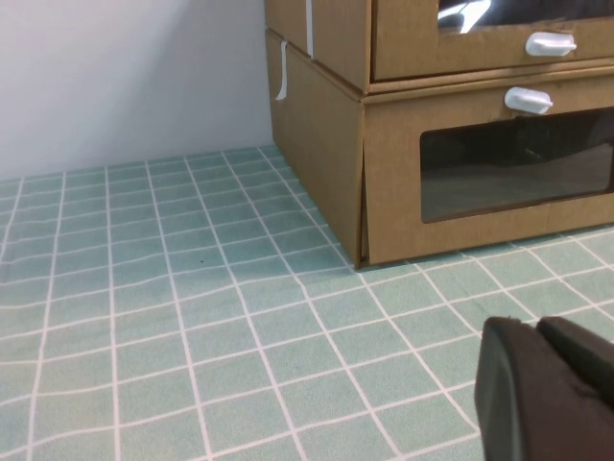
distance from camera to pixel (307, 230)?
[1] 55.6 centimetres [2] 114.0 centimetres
1
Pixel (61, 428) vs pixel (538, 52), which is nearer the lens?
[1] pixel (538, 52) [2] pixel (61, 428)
2
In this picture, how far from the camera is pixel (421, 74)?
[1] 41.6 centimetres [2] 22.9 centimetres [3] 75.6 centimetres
1
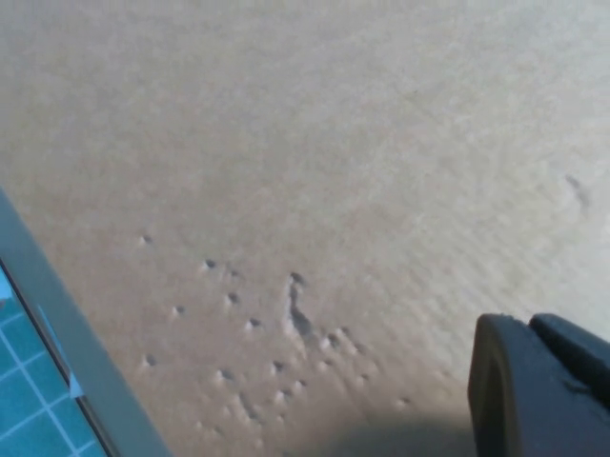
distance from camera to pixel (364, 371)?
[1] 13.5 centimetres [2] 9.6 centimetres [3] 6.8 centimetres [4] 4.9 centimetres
1
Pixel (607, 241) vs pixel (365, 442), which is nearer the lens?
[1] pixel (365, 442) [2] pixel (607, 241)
1
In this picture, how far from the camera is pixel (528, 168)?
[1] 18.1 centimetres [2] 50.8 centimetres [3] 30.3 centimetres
1
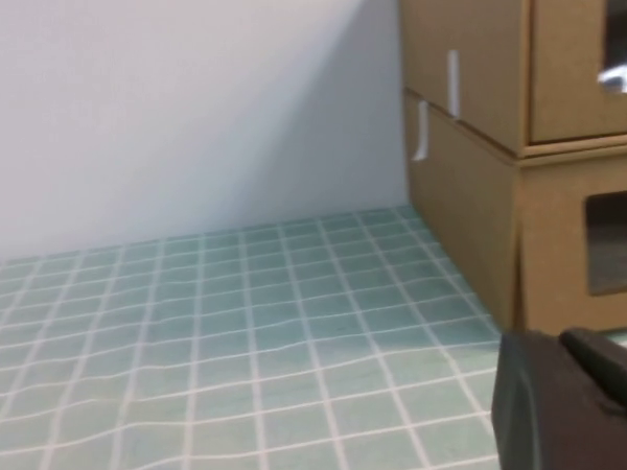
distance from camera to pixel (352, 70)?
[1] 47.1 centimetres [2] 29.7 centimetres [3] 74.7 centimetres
3
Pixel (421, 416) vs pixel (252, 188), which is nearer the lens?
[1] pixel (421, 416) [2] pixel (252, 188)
1
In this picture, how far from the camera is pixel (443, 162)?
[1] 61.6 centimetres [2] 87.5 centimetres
1
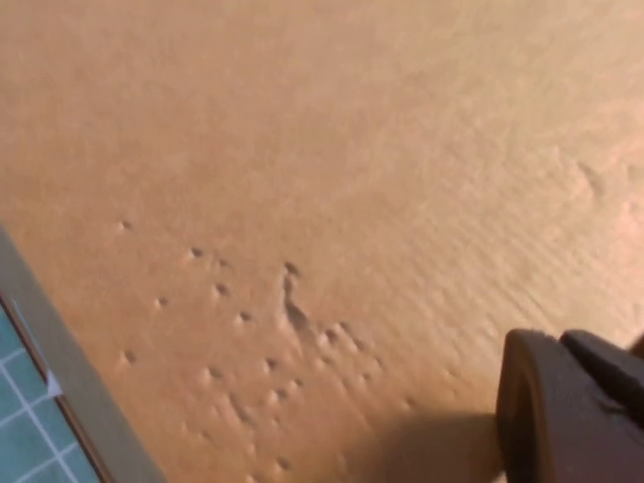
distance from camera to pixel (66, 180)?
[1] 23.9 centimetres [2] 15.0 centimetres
2
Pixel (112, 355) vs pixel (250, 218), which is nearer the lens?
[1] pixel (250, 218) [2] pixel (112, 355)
2
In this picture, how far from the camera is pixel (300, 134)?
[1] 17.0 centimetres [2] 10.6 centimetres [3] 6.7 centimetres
1
